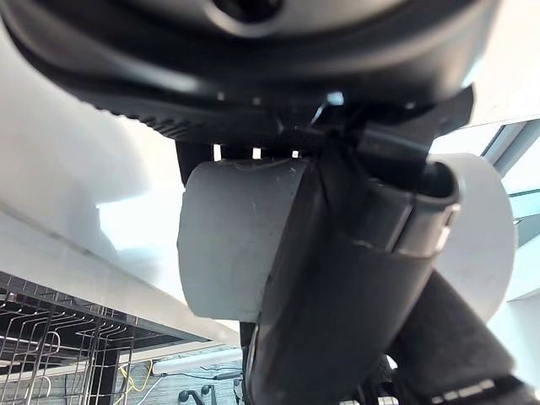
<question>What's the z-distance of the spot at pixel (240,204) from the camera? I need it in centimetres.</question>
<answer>The depth is 8.0cm.</answer>
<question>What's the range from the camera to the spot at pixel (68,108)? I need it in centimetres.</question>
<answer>The camera is 9.0cm from the spot at pixel (68,108).</answer>
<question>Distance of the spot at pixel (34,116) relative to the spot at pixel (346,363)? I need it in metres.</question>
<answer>It comes to 0.113m.</answer>
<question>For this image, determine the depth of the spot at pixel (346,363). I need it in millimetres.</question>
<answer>62mm.</answer>
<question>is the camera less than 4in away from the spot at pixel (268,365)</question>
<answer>Yes</answer>
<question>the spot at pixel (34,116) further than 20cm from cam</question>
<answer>No</answer>
